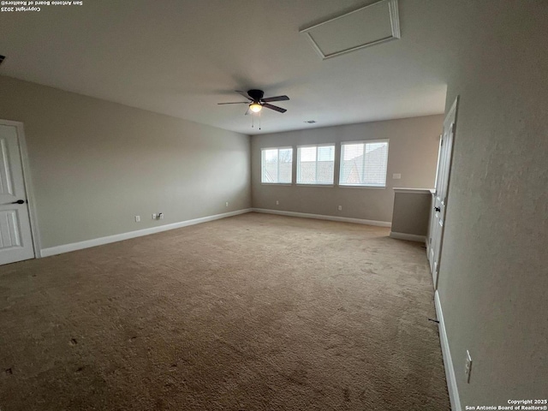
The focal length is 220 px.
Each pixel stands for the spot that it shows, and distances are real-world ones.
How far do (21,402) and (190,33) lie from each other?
10.0 ft

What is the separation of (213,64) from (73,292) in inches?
125

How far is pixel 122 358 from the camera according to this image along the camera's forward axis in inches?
64.2

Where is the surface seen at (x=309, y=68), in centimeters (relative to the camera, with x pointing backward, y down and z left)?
(-280, -176, -45)

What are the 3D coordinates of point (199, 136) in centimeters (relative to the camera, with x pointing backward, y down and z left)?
(-595, -187, 201)

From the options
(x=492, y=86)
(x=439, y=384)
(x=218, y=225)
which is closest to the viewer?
(x=492, y=86)

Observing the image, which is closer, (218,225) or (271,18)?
(271,18)

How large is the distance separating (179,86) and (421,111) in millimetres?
4824

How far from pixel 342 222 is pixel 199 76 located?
491 cm

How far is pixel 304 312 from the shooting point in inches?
85.3

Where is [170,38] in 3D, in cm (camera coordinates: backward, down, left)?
(-222, -169, 105)

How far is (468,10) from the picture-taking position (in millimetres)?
1736

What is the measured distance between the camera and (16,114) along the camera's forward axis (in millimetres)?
3246

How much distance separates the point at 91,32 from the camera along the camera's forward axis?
6.93 ft

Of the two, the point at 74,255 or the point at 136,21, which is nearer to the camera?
the point at 136,21

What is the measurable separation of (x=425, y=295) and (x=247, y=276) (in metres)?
2.10

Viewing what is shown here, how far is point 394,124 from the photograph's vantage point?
5.34 m

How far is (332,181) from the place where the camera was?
21.0ft

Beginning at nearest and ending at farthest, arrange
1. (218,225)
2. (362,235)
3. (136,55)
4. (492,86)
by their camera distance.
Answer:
1. (492,86)
2. (136,55)
3. (362,235)
4. (218,225)

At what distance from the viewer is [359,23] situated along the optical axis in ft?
6.47

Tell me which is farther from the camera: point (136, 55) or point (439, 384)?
point (136, 55)

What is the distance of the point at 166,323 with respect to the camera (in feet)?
6.59

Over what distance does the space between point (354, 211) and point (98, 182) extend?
5933mm
